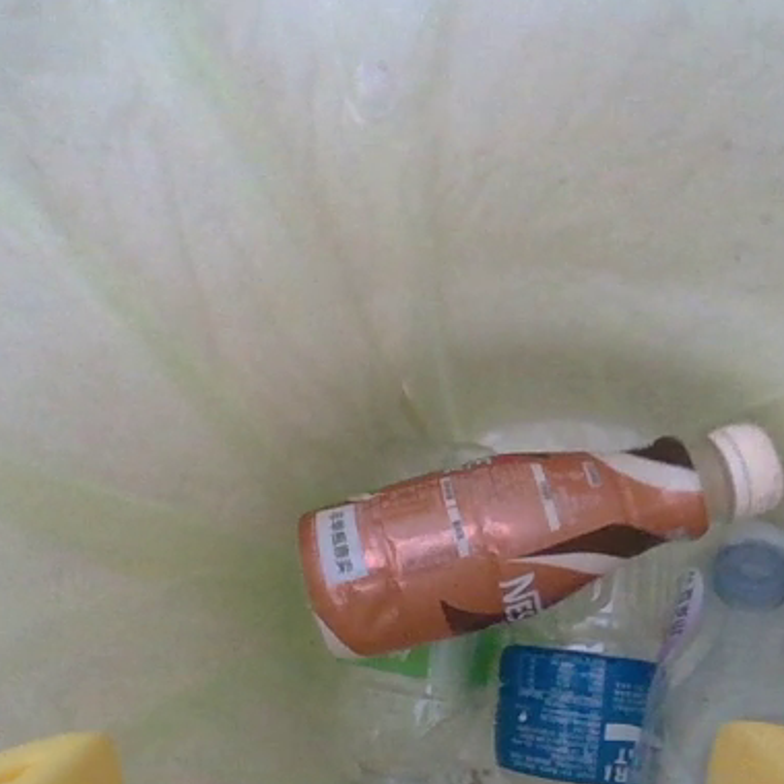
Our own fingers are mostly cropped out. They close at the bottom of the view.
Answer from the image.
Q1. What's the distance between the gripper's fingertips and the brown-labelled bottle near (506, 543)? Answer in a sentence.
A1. Measured from the fingertips, the brown-labelled bottle near (506, 543) is 15.3 cm away.

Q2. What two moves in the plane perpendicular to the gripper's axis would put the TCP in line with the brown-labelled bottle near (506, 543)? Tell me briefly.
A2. You'd move 3.0 cm right and 5.4 cm down.

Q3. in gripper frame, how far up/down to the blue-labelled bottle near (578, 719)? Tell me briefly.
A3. It's 14.0 cm down in the gripper's frame.

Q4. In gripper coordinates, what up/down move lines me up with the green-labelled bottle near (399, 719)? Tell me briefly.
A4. Shift 16.3 cm down.

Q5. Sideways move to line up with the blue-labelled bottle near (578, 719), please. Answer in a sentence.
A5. Taken left-right from the claw, the blue-labelled bottle near (578, 719) is located 6.3 cm right.

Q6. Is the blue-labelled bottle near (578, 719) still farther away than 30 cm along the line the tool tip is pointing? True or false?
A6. false

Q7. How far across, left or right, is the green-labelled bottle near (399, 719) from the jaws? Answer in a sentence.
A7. The left-right offset of the green-labelled bottle near (399, 719) with respect to the end effector is 0.3 cm left.

